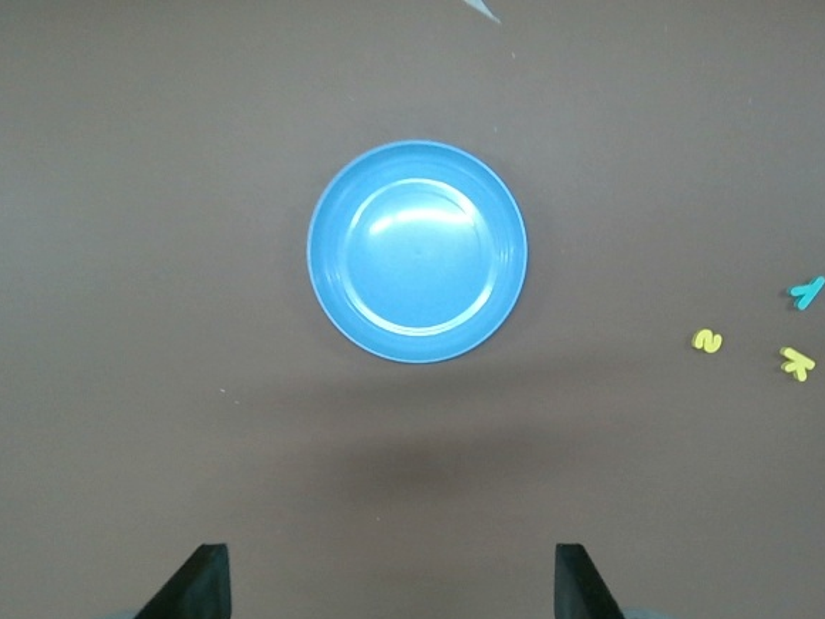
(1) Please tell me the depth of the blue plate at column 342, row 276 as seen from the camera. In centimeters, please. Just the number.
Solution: 51.0
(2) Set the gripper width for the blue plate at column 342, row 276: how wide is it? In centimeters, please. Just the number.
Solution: 19.8
